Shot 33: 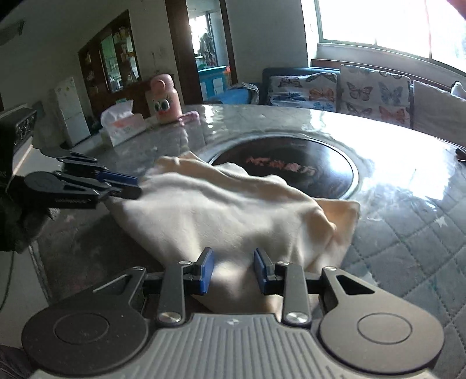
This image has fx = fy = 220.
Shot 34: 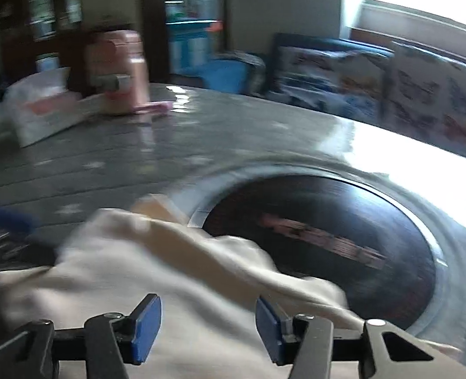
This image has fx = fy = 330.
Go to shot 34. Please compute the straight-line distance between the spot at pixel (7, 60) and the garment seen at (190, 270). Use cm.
498.6

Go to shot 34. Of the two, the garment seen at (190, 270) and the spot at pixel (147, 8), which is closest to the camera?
garment seen at (190, 270)

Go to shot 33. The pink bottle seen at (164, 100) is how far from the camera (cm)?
56.0

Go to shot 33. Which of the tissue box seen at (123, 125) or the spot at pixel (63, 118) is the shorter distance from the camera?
tissue box seen at (123, 125)

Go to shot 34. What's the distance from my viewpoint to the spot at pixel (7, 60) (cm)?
357.0

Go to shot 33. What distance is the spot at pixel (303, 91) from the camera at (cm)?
153.6

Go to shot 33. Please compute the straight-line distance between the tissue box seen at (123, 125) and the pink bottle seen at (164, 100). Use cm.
13.6

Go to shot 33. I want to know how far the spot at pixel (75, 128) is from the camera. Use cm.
334.4

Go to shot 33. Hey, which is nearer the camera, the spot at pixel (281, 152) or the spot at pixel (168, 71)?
spot at pixel (281, 152)

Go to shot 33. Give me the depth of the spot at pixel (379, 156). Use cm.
31.1

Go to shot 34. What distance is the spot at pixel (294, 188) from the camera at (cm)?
34.9

